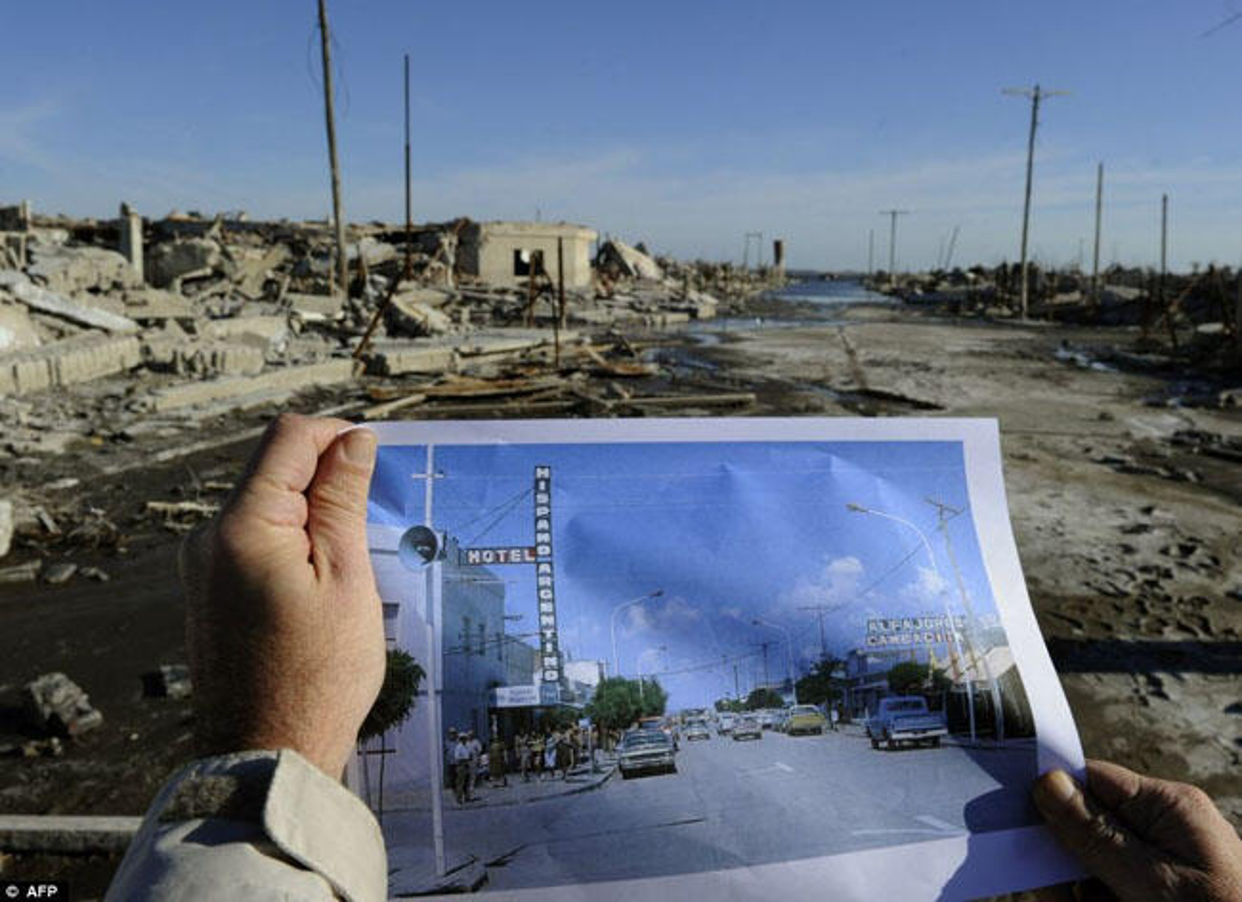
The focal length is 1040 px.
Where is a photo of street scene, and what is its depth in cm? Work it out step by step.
Pixel: (686, 660)
Edge pixels: (394, 665), (1007, 648)
Apparent span = √((1007 − 394)² + (665 − 648)²) = 613 px
Real span ≈ 27.8 cm
Distance from the camera = focal length × real span / apparent span = 1040 × 27.8 / 613 = 47.2 cm
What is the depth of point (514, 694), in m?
0.459
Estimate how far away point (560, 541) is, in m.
0.479
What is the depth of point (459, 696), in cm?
45.0
